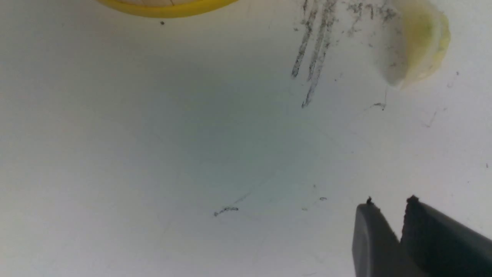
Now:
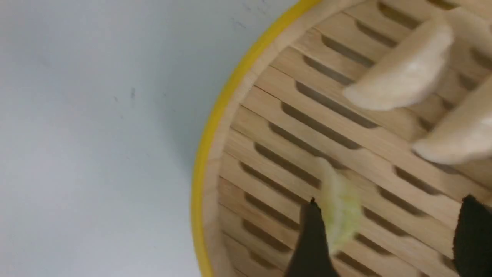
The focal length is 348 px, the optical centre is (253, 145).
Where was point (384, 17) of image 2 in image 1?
out of view
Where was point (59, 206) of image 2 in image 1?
out of view
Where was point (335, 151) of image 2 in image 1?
out of view
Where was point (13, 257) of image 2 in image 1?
out of view
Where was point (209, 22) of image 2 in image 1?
out of view
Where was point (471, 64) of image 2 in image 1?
out of view
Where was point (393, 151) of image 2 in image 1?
out of view
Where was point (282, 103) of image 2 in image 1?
out of view
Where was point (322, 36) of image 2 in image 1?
out of view
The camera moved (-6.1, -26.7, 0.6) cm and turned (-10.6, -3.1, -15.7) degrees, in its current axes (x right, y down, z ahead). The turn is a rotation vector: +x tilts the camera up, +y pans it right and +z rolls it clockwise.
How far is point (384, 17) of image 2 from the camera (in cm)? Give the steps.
Match in image 1: out of view, so can't triangulate
Estimated depth ~ 17.7 cm
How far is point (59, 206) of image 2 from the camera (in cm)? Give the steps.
Match in image 1: out of view, so can't triangulate
Estimated depth ~ 27.0 cm
